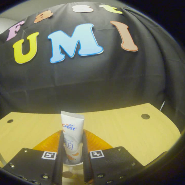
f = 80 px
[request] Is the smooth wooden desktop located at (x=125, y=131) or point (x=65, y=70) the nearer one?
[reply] the smooth wooden desktop located at (x=125, y=131)
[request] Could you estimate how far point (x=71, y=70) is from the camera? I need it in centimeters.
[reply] 47.0 cm
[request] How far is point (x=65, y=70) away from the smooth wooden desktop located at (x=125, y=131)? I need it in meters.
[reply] 0.484 m
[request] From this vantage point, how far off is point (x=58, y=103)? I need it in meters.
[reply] 0.521 m
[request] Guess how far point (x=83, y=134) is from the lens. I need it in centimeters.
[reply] 12.1 cm
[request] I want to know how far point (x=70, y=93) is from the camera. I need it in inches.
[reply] 19.8 in
